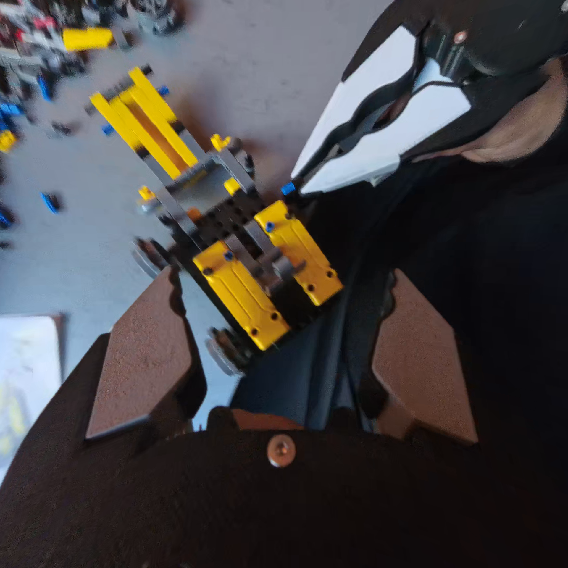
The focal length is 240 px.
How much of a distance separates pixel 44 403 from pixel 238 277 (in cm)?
18.4

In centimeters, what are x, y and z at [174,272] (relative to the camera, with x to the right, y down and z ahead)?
(-5.4, -0.6, 11.8)

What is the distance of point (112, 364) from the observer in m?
0.07

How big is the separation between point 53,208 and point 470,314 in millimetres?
318

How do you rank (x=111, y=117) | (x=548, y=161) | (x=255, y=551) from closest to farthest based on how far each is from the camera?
(x=255, y=551)
(x=111, y=117)
(x=548, y=161)

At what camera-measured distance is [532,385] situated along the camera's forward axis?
131 millimetres

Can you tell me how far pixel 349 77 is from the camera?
0.15 meters

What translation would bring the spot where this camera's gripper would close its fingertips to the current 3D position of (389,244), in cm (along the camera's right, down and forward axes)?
(11.1, -2.7, 9.8)

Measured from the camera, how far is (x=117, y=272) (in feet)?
0.62

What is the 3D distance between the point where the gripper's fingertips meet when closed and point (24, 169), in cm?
22.8

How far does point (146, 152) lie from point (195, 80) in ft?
0.27

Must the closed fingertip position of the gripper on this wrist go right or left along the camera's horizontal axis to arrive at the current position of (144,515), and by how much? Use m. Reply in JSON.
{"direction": "left", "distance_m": 0.024}

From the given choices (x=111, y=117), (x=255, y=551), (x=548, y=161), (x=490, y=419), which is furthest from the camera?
(x=548, y=161)

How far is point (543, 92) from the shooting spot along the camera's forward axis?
15.1cm

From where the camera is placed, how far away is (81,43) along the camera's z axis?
0.19 m

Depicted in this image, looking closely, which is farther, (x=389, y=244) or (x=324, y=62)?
(x=389, y=244)

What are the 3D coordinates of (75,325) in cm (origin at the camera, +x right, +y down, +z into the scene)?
(-16.4, 3.3, 18.8)

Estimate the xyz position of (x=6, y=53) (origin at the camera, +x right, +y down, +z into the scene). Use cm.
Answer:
(-22.2, -18.4, 19.1)

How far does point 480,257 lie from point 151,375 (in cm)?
20.0

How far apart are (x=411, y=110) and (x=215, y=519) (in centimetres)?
19.2

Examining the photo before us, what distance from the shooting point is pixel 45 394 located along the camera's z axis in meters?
0.18

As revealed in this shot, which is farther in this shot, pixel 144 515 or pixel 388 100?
pixel 388 100

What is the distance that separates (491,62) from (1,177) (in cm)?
34.2

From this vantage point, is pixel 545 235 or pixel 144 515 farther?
pixel 545 235

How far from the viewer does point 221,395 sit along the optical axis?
0.609ft

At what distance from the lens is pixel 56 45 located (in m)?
0.19

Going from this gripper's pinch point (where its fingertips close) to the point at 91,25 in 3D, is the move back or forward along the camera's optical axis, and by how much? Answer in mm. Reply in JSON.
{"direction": "forward", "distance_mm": 46}
